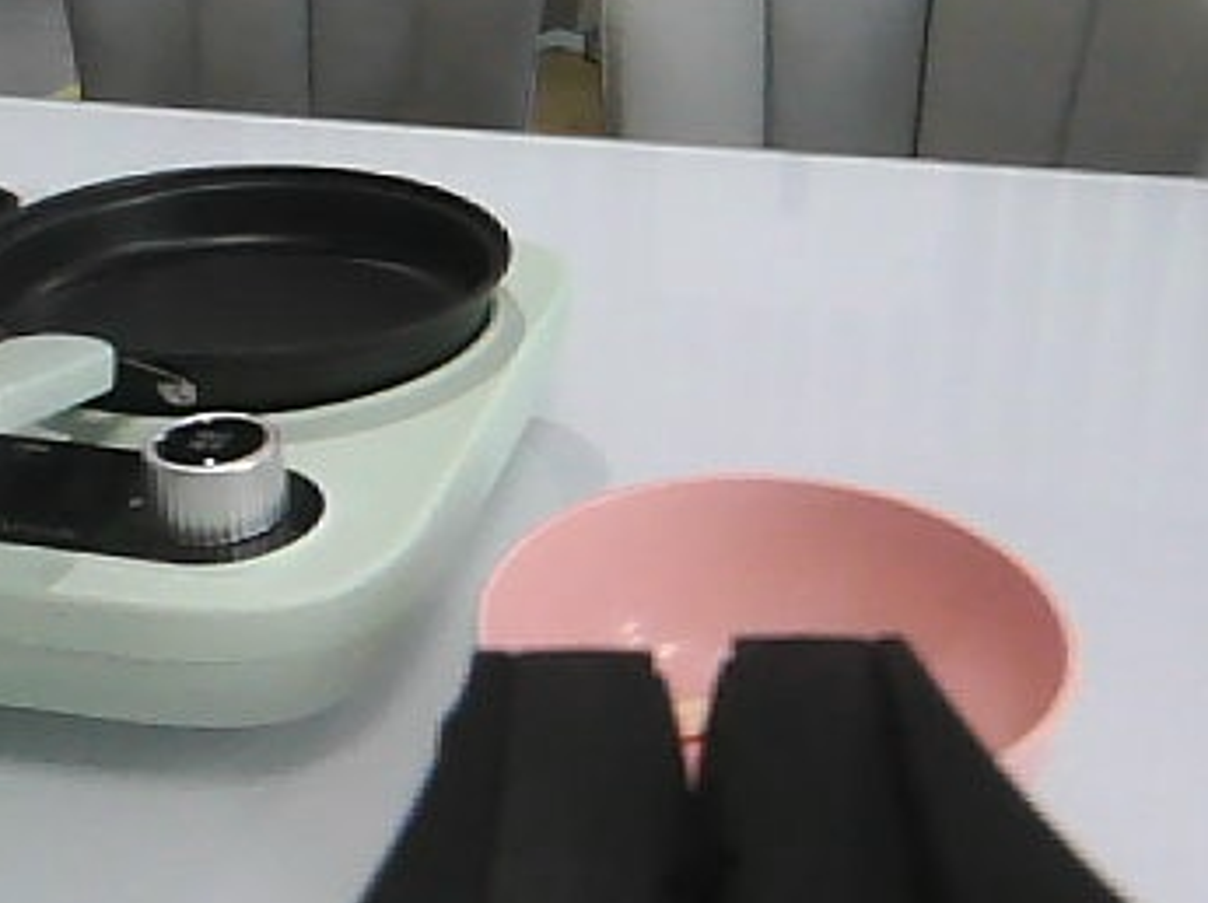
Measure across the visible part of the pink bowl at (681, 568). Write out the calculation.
Actual size ≈ 13.1 cm
Edges: (485, 599), (1065, 624)
Size in pixels = √((1065 − 485)² + (624 − 599)²) = 581 px
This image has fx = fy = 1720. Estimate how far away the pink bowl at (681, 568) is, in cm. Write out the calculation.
Distance from the camera = focal length × actual size / size in pixels = 1720 × 13.1 / 581 = 38.8 cm
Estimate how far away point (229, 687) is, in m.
0.388
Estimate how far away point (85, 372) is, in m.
0.409
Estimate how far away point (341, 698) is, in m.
0.408
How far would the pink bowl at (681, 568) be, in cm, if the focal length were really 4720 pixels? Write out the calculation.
Distance from the camera = focal length × actual size / size in pixels = 4720 × 13.1 / 581 = 106.4 cm
